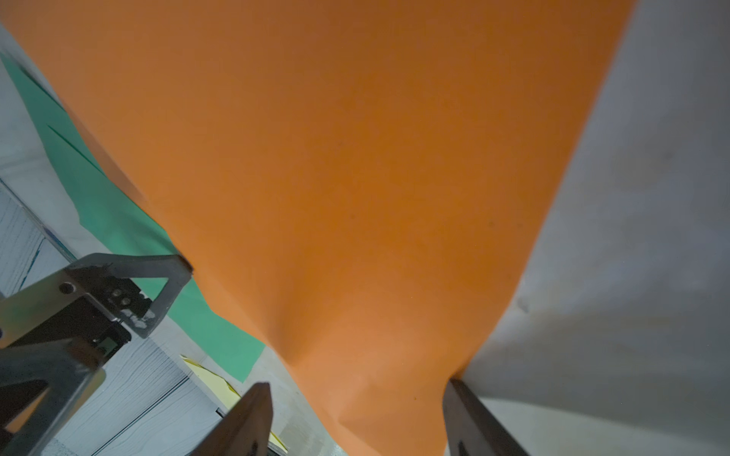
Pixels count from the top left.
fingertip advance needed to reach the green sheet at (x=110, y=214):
14 cm
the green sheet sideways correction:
22 cm left
